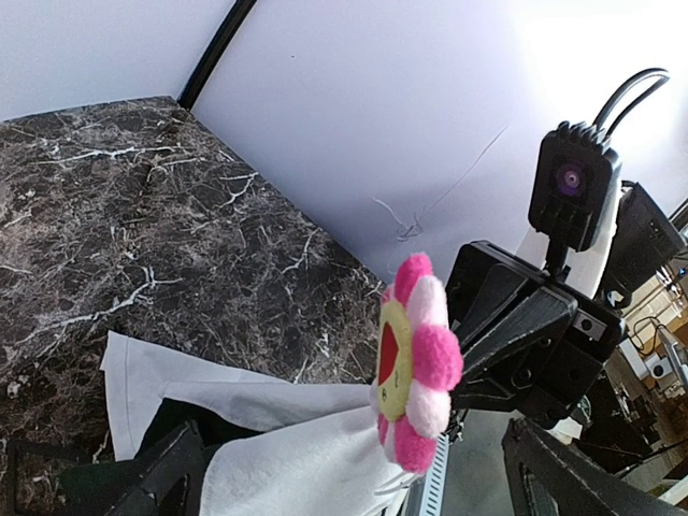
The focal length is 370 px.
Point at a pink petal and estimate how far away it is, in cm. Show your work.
Location: (416, 268)
Edge pixels: (394, 296), (427, 257)
Span in the image = sqrt((427 - 394)^2 + (296 - 257)^2) = 51 px
Physical span: about 1.6 cm
Depth = focal length * physical span / span in the image = 370 * 1.6 / 51 = 11.6 cm
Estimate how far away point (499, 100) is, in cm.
61.5
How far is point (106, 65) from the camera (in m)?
0.51
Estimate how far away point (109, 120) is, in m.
0.54
